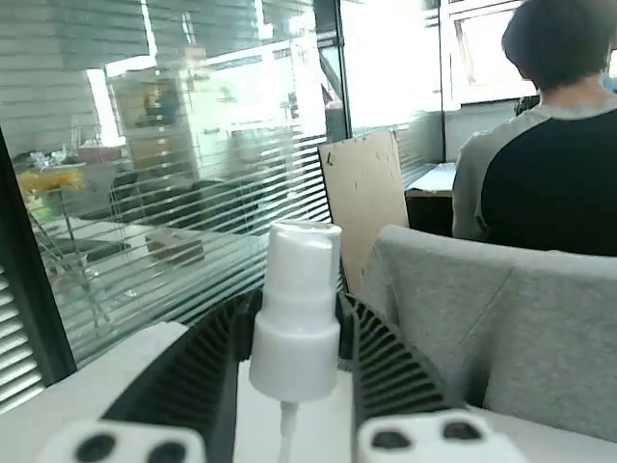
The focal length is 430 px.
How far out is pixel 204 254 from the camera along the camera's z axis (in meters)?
0.97

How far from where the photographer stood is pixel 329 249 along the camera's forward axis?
124mm

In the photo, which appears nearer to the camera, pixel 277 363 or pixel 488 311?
pixel 277 363

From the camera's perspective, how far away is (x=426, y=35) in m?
1.93

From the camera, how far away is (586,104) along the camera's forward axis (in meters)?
0.81

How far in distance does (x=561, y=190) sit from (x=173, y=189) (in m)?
0.76

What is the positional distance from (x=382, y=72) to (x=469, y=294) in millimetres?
1295

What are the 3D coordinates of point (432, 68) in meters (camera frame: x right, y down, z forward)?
(0.531, -0.747, 2.004)

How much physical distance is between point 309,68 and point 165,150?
560 millimetres

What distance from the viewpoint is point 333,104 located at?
135.4 cm

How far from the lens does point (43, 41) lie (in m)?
0.68

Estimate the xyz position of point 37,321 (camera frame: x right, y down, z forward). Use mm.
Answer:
(-423, 136, 659)

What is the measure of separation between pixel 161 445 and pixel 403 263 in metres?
0.50

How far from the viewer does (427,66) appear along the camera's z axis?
1958mm

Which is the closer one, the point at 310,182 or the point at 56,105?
the point at 56,105

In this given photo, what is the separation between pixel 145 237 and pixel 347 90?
0.86 meters

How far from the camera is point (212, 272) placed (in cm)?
99.0

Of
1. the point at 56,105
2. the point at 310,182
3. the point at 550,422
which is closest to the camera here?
the point at 550,422

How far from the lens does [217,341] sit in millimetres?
104

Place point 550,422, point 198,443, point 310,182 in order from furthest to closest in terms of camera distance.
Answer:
point 310,182 → point 550,422 → point 198,443

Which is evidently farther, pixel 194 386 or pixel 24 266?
pixel 24 266

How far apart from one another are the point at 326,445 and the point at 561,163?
0.66m

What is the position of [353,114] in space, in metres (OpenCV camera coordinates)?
(0.123, -0.396, 1.465)
